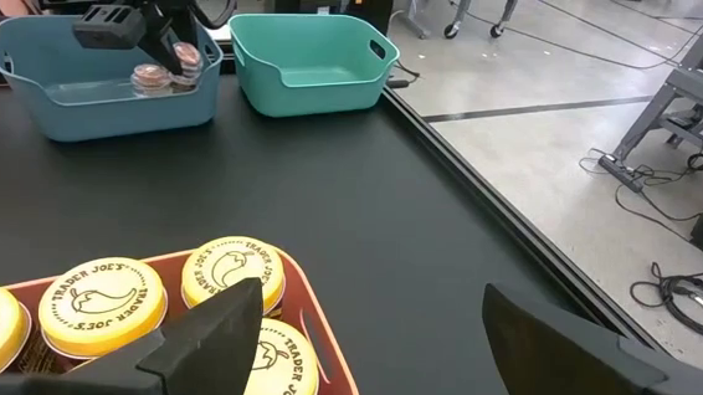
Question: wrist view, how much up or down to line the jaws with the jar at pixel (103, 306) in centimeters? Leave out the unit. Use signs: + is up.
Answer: -3.6

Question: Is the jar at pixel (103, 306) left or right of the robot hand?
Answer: left

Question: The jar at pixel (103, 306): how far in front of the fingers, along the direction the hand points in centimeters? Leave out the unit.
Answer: 5.1

